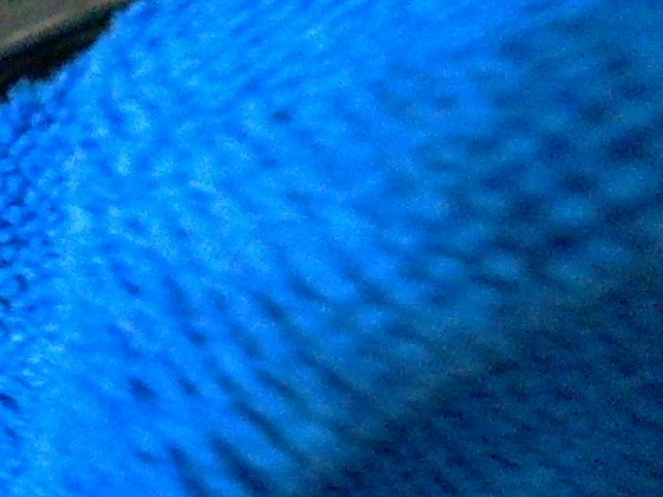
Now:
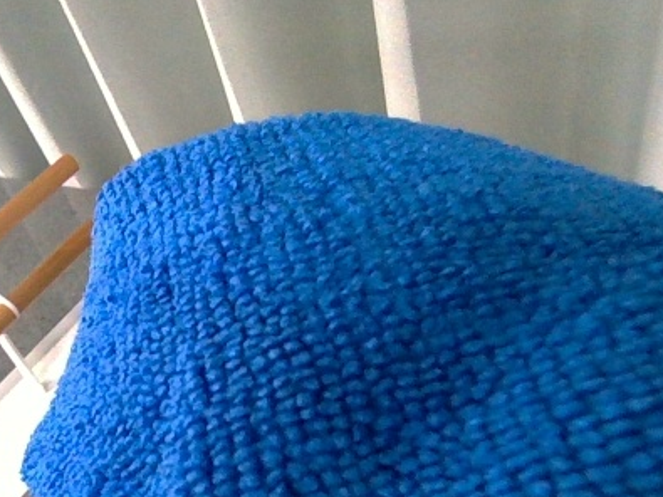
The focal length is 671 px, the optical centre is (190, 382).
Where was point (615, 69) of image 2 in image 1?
out of view
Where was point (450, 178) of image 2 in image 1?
moved
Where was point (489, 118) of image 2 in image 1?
out of view
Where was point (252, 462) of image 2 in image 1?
moved
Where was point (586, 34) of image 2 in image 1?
out of view
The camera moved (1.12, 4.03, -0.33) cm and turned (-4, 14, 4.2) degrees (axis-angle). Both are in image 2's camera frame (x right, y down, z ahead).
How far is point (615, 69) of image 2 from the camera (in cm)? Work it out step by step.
In image 1: out of view, so can't triangulate
Estimated depth ≈ 40.1 cm
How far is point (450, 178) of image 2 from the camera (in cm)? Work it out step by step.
In image 1: it moved, so can't triangulate
Estimated depth ≈ 7.3 cm
